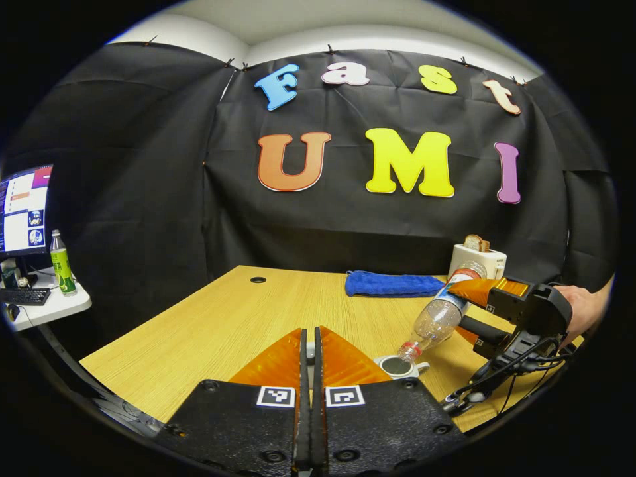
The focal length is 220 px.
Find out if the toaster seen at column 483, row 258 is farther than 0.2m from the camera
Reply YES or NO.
YES
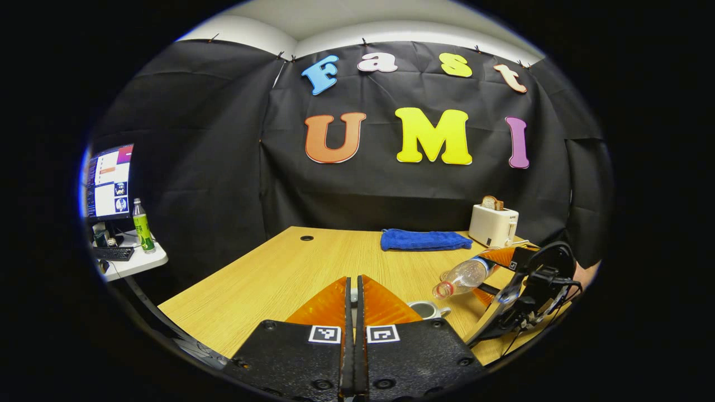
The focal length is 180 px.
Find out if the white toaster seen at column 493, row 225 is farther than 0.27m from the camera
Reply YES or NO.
YES
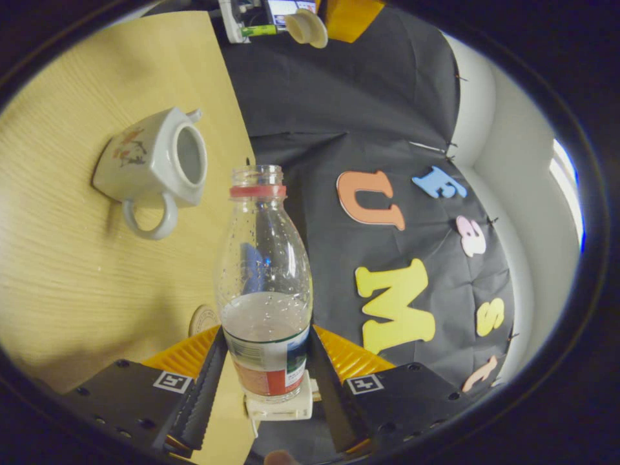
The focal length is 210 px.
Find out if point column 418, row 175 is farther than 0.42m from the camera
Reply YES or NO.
YES
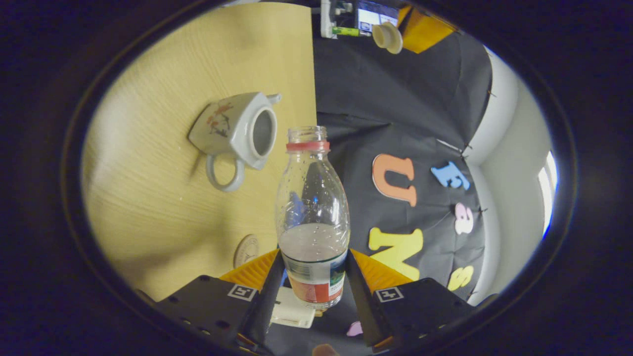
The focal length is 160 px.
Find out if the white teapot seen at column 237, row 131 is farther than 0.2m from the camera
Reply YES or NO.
NO
